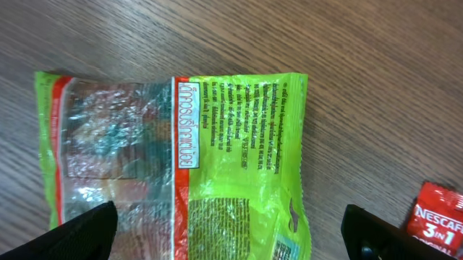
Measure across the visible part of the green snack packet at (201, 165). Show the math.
Physical size ~ 16.6 cm
Opposite edges: (42, 165), (298, 166)
Size in pixels = sqrt((298 - 42)**2 + (166 - 165)**2) = 256 px
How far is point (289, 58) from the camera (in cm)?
14.9
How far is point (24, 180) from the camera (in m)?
0.161
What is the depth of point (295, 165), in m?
0.140
